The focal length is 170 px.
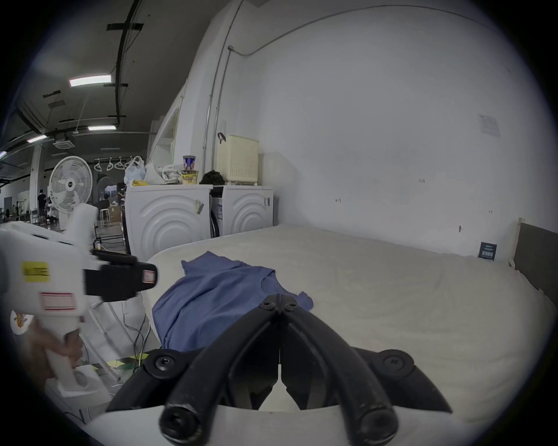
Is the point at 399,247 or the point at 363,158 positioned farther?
the point at 363,158

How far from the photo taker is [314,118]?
1.29 m

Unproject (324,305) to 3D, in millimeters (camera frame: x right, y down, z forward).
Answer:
(121, 217, 393)

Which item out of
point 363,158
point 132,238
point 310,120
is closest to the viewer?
point 132,238

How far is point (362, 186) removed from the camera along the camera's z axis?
1.12 metres

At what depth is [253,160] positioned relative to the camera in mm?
1581

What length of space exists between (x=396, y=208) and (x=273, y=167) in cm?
123.8

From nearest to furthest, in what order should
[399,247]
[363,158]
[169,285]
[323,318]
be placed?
1. [323,318]
2. [169,285]
3. [399,247]
4. [363,158]

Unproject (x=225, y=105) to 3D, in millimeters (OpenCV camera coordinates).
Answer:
(-724, -1604, 1800)

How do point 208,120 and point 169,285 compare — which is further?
point 208,120

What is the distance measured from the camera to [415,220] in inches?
34.62

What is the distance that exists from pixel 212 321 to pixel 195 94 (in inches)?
97.56

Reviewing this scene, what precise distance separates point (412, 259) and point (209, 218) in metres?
1.25

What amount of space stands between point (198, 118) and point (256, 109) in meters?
0.73

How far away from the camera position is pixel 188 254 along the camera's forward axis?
27.11 inches

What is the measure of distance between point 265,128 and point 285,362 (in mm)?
2001

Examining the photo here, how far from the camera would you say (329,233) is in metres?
1.16

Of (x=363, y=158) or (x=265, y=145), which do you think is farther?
(x=265, y=145)

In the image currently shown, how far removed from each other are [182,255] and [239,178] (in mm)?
1002

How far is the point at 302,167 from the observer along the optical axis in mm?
1451

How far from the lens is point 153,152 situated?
3.82 meters

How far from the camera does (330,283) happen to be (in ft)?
1.63

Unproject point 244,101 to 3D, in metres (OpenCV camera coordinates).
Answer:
(-0.490, -1.723, 1.895)
